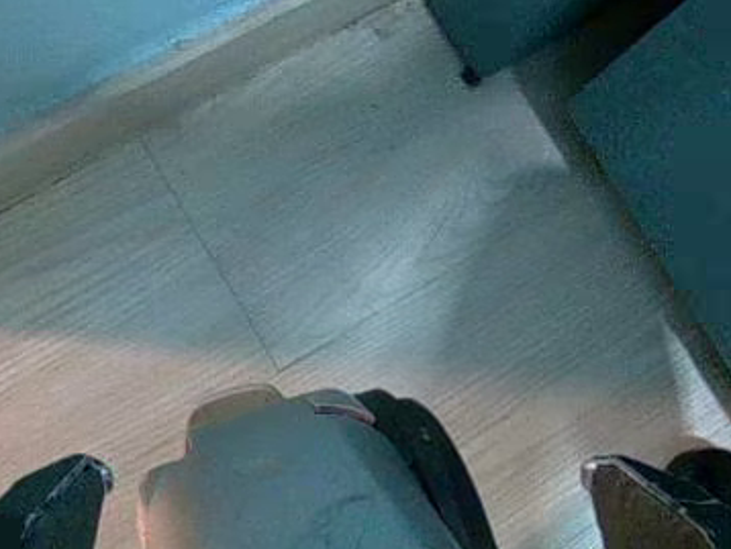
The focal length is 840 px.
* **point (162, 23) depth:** 51.1 cm
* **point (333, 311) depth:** 57.7 cm
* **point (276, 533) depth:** 15.1 cm
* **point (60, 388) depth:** 52.4 cm
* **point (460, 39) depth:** 64.5 cm
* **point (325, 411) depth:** 20.9 cm
